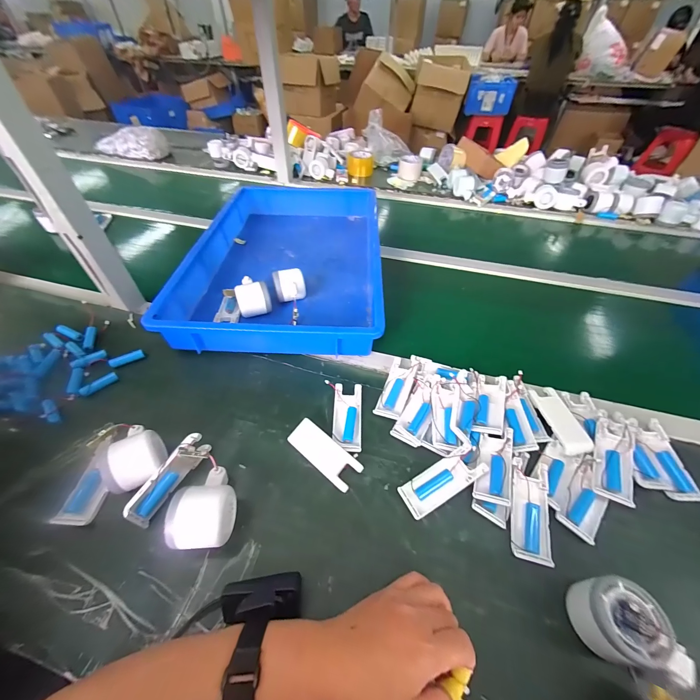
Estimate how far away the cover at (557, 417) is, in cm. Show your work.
Opposite edges: (543, 389), (585, 453)
True size: about 11.0 cm
Apparent size = sqrt((585 - 543)^2 + (453 - 389)^2) = 77 px
Focal length: about 300 px
Distance from the camera = focal length * true size / apparent size = 300 * 11.0 / 77 = 42.9 cm
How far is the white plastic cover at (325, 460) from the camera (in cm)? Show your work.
Opposite edges: (289, 435), (348, 488)
True size: about 10.5 cm
Apparent size = sqrt((348 - 289)^2 + (488 - 435)^2) = 79 px
Distance from the camera = focal length * true size / apparent size = 300 * 10.5 / 79 = 39.9 cm
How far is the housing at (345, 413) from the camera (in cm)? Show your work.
Opposite edges: (356, 384), (355, 453)
True size: about 9.9 cm
Apparent size = sqrt((356 - 355)^2 + (453 - 384)^2) = 69 px
Distance from the camera = focal length * true size / apparent size = 300 * 9.9 / 69 = 43.0 cm
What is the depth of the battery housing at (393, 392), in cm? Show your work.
Opposite edges: (409, 358), (385, 417)
True size: about 9.8 cm
Apparent size = sqrt((409 - 385)^2 + (417 - 358)^2) = 64 px
Distance from the camera = focal length * true size / apparent size = 300 * 9.8 / 64 = 45.9 cm
